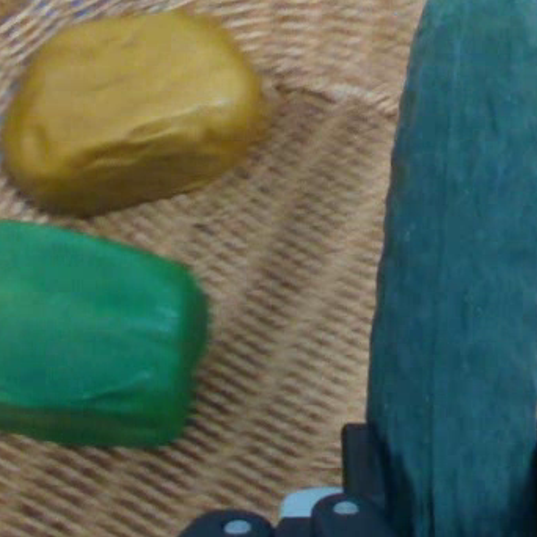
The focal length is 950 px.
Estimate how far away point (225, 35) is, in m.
0.354
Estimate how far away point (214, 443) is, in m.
0.339
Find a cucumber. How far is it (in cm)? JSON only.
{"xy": [468, 291], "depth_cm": 17.0}
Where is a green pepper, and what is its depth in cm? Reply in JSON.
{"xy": [71, 354], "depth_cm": 29.6}
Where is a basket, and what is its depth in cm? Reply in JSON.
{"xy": [266, 463], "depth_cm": 33.5}
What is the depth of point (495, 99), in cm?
17.5
